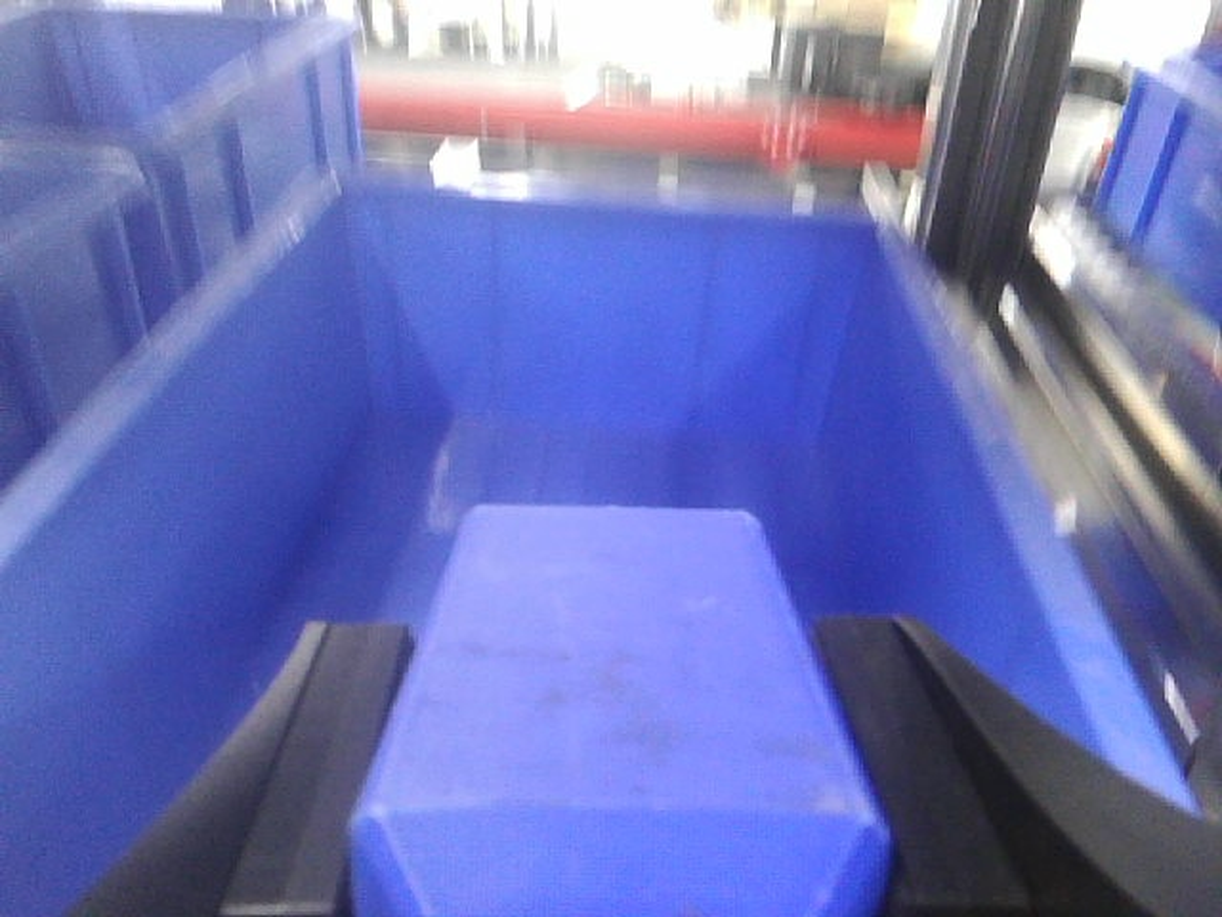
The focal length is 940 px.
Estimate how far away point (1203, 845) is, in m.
0.081
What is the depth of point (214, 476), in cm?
42.8
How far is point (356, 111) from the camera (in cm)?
101.0
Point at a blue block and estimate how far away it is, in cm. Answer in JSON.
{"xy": [611, 707], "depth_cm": 8.3}
